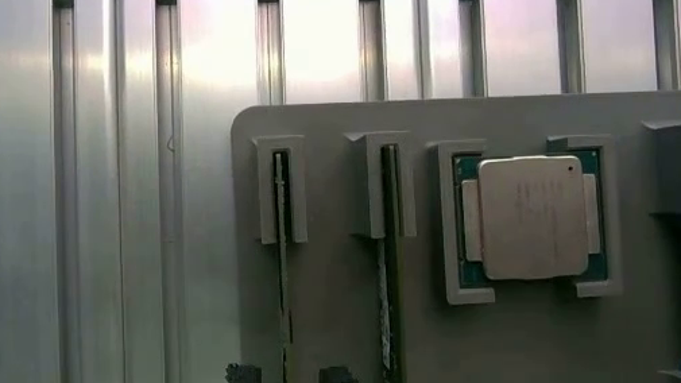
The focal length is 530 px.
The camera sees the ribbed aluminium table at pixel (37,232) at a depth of twenty centimetres.
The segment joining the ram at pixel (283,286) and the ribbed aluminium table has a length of ten centimetres.
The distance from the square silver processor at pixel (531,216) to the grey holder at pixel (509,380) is six centimetres.
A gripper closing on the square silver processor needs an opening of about four centimetres.
